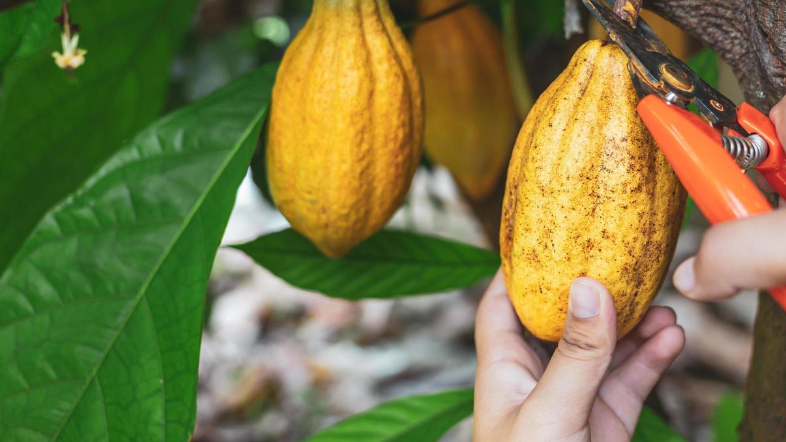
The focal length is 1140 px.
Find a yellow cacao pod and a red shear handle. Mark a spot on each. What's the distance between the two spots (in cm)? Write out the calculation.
Yellow cacao pod: at (587, 197), depth ≈ 44.2 cm
Red shear handle: at (739, 203), depth ≈ 39.6 cm
Gap across the image ≈ 4.7 cm
Depth gap = 44.2 − 39.6 = 4.6 cm
Straight-line distance = √(gap across the image² + depth gap²) = √(4.7² + 4.6²) = 6.6 cm
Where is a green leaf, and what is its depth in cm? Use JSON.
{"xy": [79, 107], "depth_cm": 68.8}
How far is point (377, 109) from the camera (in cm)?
51.4
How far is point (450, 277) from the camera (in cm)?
66.4
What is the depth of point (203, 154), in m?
0.59
